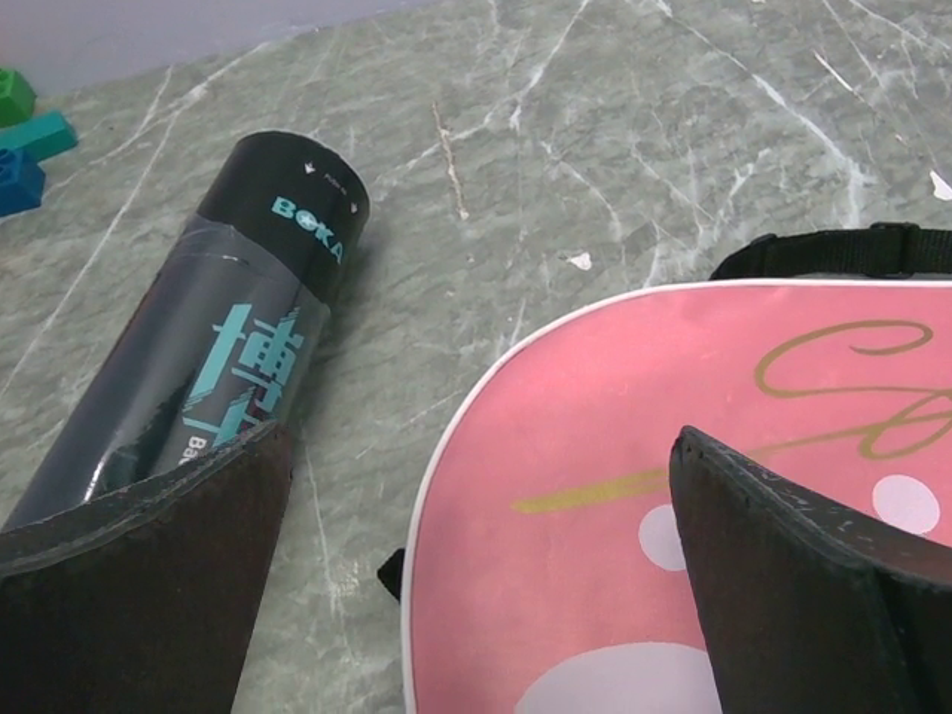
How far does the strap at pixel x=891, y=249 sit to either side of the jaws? right 16.8 cm
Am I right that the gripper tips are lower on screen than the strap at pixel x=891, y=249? yes
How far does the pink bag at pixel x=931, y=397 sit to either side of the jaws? right 14.8 cm
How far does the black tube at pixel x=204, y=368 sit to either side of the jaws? left 9.7 cm
